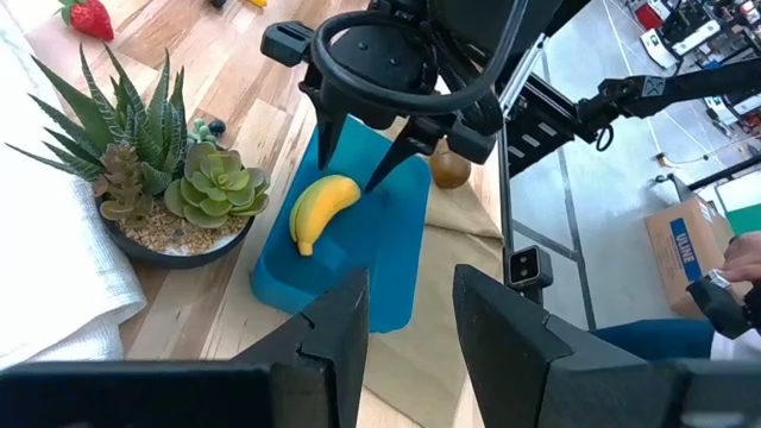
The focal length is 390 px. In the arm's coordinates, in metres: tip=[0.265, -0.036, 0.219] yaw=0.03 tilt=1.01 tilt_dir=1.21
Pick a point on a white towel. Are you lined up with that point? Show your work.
White towel: at (69, 285)
Spot straight below the gripper: (231, 388)
Error right in the image ~ -0.113 m
Error up in the image ~ 0.045 m
Image right, in the arm's axes = (cos(yaw), sin(yaw)) = (cos(0.03), sin(0.03)) = (1.000, 0.030)
Image up, in the arm's axes = (-sin(yaw), cos(yaw)) = (-0.030, 1.000)
Move = error right * image right + error up * image up = -0.113 * (1.000, 0.030) + 0.045 * (-0.030, 1.000) = (-0.114, 0.042) m
Target = tip + move = (0.265, -0.036) + (-0.114, 0.042) = (0.151, 0.006) m
Distance to move = sqrt((-0.114)**2 + 0.042**2) = 0.121 m
Lined up (within 0.02 m)? 0.121 >= 0.02, so no
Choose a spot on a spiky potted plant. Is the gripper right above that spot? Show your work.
Spiky potted plant: at (181, 197)
Spot straight below the gripper: (231, 388)
Error right in the image ~ -0.069 m
Error up in the image ~ 0.104 m
Image right, in the arm's axes = (cos(yaw), sin(yaw)) = (cos(0.03), sin(0.03)) = (1.000, 0.030)
Image up, in the arm's axes = (-sin(yaw), cos(yaw)) = (-0.030, 1.000)
Move = error right * image right + error up * image up = -0.069 * (1.000, 0.030) + 0.104 * (-0.030, 1.000) = (-0.072, 0.102) m
Target = tip + move = (0.265, -0.036) + (-0.072, 0.102) = (0.193, 0.066) m
Distance to move = sqrt((-0.072)**2 + 0.102**2) = 0.125 m
Lined up (within 0.02 m)? 0.125 >= 0.02, so no
